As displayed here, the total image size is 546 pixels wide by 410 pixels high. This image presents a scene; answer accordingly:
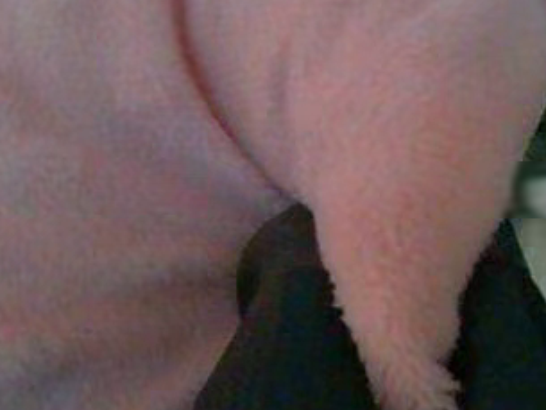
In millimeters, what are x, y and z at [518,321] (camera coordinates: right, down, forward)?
(21, 10, 62)

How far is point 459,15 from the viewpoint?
73 millimetres

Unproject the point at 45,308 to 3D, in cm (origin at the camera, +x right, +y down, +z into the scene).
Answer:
(-2.5, 1.1, 8.2)

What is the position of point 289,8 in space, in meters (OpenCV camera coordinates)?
(0.002, -0.024, 0.089)

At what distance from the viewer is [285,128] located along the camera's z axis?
3.40 inches

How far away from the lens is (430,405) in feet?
0.197

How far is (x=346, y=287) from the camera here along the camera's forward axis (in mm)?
63

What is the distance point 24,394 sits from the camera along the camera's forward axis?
7.7 cm

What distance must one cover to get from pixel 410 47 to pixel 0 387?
54mm

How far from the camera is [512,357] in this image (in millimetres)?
61

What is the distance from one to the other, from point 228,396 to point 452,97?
0.110 feet

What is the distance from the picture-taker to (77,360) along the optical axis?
81 mm

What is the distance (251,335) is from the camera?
0.064m

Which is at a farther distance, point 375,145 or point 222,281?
point 222,281

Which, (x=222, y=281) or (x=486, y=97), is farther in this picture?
(x=222, y=281)

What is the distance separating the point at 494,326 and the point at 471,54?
27 mm

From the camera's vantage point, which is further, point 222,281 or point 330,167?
point 222,281

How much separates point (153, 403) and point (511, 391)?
0.130 ft

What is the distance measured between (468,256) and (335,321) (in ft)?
0.045

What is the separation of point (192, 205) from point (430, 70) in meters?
0.038

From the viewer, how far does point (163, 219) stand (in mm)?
93
